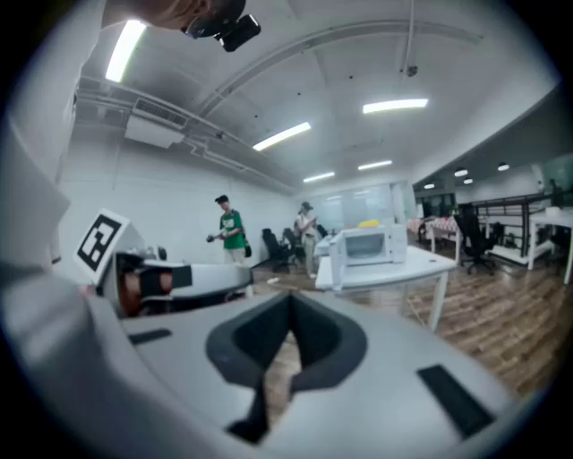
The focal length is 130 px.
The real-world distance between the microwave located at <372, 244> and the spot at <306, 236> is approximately five feet.
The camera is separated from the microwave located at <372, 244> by three feet.
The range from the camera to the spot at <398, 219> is fifteen feet.
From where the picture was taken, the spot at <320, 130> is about eleven feet away.
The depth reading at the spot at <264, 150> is thirteen feet.
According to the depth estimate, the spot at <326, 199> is twenty feet from the camera.
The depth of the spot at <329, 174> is sixteen feet.
